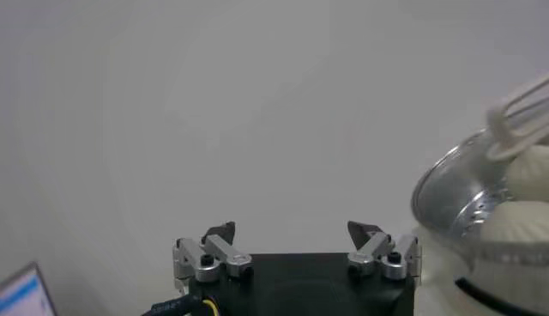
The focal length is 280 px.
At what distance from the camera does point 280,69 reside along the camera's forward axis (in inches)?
23.04

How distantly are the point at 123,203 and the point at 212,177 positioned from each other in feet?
0.76

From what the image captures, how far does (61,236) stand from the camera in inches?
27.10

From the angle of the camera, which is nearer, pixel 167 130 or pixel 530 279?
pixel 530 279

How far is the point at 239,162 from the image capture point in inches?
24.39

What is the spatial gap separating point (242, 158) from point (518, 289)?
494 mm

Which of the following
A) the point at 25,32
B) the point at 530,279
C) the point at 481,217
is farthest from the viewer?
the point at 25,32

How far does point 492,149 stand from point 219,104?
0.49m

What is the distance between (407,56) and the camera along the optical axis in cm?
55.5

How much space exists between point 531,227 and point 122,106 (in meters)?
0.72

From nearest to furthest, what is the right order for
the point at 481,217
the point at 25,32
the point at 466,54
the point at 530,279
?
the point at 530,279, the point at 481,217, the point at 466,54, the point at 25,32

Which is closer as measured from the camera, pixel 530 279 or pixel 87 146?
pixel 530 279

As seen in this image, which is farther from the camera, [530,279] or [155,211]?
[155,211]

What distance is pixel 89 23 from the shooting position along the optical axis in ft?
2.00

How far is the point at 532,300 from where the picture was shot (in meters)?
0.20

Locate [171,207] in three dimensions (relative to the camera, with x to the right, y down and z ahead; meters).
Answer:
(-0.245, 0.107, 0.649)

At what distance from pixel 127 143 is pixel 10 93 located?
308 mm

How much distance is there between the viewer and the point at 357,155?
59.0 centimetres

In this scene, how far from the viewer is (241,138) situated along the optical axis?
61.3cm

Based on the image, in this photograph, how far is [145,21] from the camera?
1.962 feet

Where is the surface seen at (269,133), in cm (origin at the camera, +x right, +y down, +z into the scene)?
(-1.6, -5.8, 60.4)

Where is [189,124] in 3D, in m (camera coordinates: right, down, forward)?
(-0.195, -0.081, 0.622)

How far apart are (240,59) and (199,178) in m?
0.27
